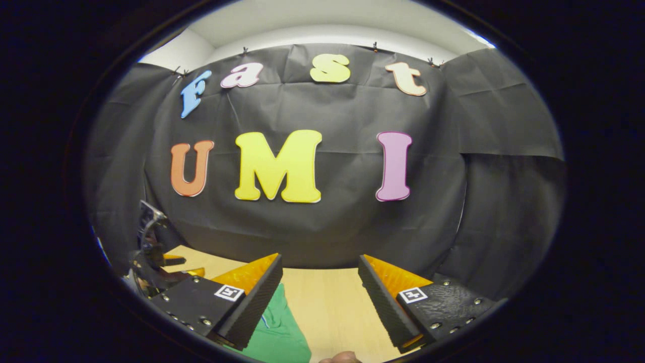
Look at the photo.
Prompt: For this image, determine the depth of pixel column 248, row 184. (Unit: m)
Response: 0.605

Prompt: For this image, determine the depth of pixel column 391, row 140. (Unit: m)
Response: 0.598

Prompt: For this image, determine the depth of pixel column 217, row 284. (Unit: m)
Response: 0.062

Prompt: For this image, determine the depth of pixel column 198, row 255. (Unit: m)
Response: 0.561

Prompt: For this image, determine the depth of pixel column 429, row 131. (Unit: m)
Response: 0.602

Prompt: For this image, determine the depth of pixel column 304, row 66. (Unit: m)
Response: 0.591

